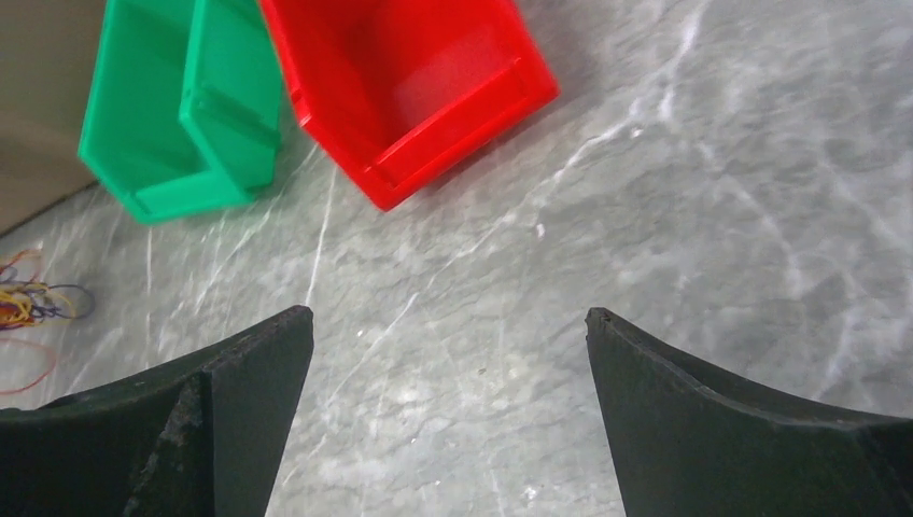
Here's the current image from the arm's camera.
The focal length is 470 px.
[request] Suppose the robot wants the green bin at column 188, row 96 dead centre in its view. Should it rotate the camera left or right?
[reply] left
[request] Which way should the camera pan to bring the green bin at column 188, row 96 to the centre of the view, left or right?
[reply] left
